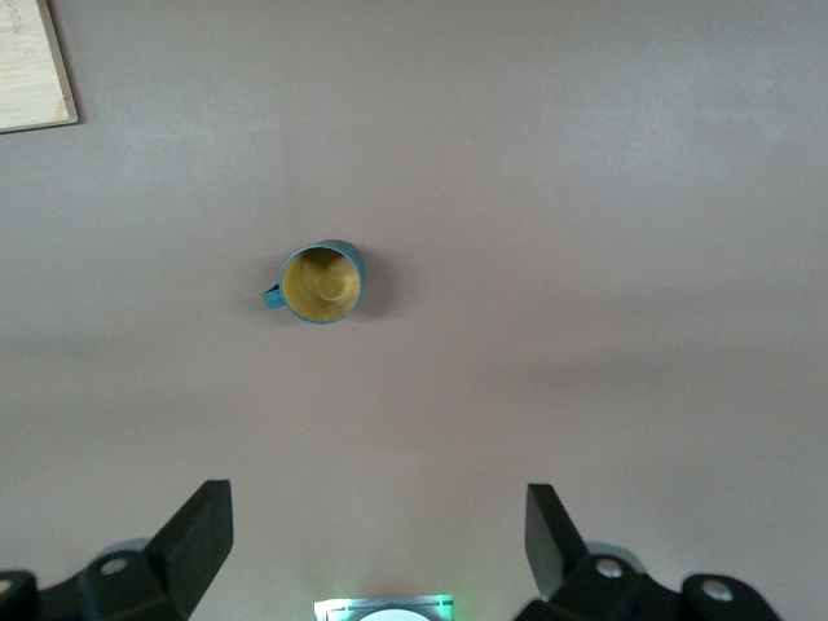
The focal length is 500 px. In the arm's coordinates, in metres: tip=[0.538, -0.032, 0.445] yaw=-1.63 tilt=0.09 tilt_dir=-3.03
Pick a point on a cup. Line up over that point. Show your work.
Cup: at (321, 282)
Spot straight below the gripper: (398, 287)
Offset right in the image ≈ -0.091 m
Offset up in the image ≈ 0.009 m
Image right, in the arm's axes = (cos(yaw), sin(yaw)) = (cos(-1.63), sin(-1.63)) = (-0.059, -0.998)
Image up, in the arm's axes = (-sin(yaw), cos(yaw)) = (0.998, -0.059)
Move = offset right · image right + offset up · image up = -0.091 · (-0.059, -0.998) + 0.009 · (0.998, -0.059) = (0.014, 0.090) m
Goal = tip + move = (0.538, -0.032) + (0.014, 0.090) = (0.552, 0.058) m
Length of the move = √(0.014² + 0.090²) = 0.091 m
Lined up to begin with (within 0.02 m)? 0.091 ≥ 0.02, so no
